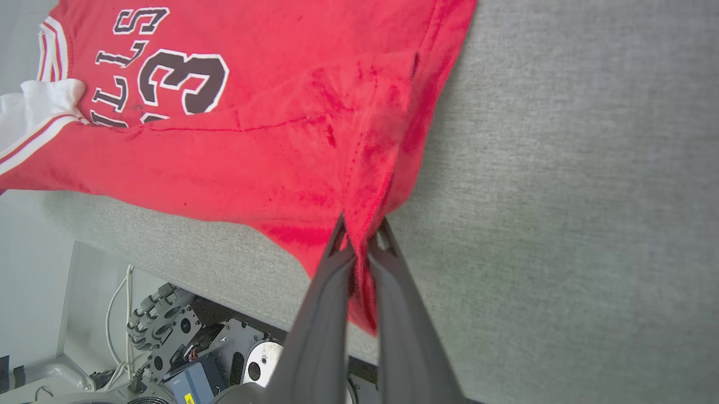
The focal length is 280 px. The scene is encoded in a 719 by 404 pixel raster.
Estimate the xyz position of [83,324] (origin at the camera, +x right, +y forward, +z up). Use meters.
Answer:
(-0.892, 0.840, -0.412)

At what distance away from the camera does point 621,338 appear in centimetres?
10.2

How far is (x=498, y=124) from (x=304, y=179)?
97 millimetres

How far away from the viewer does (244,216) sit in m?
0.163

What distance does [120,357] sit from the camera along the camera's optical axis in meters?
0.752

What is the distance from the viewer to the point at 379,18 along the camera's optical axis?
0.432 ft

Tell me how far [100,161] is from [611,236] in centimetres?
31.8

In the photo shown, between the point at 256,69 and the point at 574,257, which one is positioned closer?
the point at 574,257

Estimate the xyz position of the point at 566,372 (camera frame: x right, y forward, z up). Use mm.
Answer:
(88, 110, -74)

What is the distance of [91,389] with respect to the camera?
69.6cm

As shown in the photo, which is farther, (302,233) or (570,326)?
(302,233)

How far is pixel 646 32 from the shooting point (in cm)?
9.8

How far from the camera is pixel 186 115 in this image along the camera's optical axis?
17.8 centimetres

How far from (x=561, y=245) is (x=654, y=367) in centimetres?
5.9

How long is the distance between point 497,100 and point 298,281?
14.0cm

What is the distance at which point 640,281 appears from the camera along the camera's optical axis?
10.0cm

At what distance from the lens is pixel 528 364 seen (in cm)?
11.6

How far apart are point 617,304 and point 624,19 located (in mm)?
112

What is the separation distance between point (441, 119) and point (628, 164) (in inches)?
2.90

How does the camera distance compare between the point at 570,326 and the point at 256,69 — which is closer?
the point at 570,326

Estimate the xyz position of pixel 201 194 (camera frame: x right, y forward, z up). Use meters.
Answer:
(-0.099, 0.172, 0.003)
